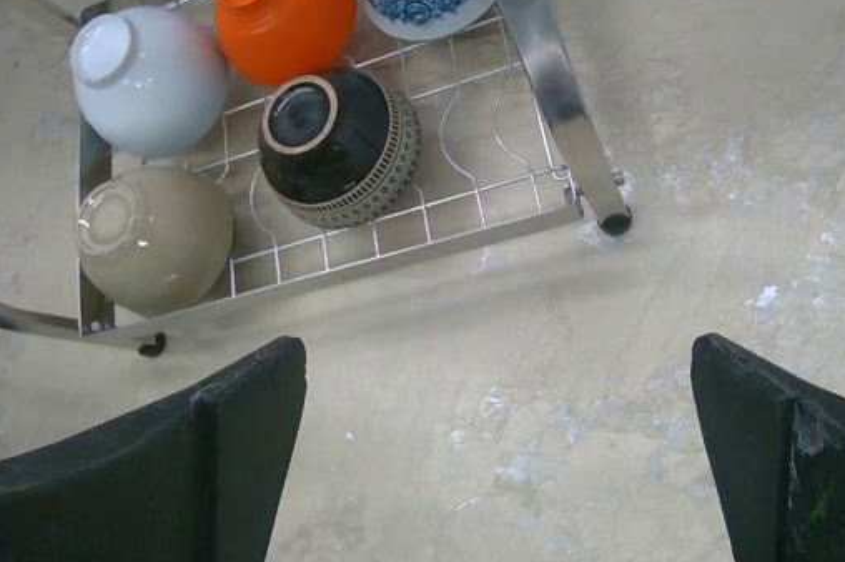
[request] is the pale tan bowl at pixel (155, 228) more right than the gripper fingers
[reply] no
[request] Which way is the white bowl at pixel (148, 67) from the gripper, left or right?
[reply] To center on the white bowl at pixel (148, 67), the arm must translate left.
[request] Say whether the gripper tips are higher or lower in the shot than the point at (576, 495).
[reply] In the shot, the gripper tips appear higher than the point at (576, 495).
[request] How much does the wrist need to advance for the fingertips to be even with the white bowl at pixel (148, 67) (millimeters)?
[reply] The gripper's remaining advance to be level with the white bowl at pixel (148, 67) is 324mm.
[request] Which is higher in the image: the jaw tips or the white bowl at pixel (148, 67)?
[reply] The white bowl at pixel (148, 67) is higher in the image.
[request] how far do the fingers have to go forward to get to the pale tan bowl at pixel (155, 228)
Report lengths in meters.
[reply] The approach depth from the fingertips to the pale tan bowl at pixel (155, 228) is about 0.213m.
